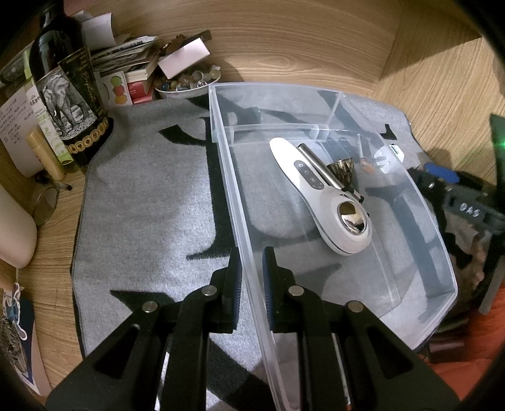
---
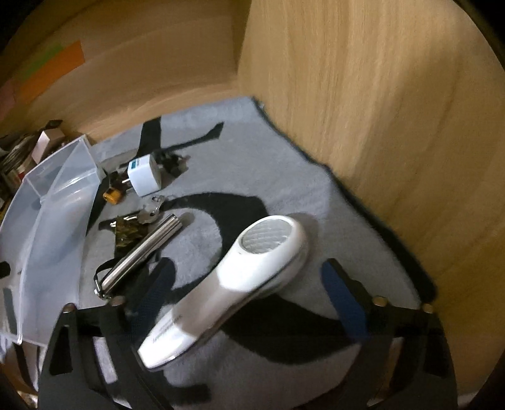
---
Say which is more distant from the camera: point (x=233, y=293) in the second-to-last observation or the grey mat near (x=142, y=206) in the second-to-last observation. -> Probably the grey mat near (x=142, y=206) in the second-to-last observation.
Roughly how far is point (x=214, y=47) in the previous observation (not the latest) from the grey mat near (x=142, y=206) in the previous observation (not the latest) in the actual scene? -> Just about 11.4 inches.
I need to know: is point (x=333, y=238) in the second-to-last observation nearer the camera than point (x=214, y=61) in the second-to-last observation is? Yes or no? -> yes
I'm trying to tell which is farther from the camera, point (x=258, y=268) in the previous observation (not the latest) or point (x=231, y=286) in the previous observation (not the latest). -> It would be point (x=258, y=268) in the previous observation (not the latest).
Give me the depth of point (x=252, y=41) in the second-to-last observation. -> It's about 10.1 inches away.
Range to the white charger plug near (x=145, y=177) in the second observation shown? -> Somewhere near 7.2 inches.
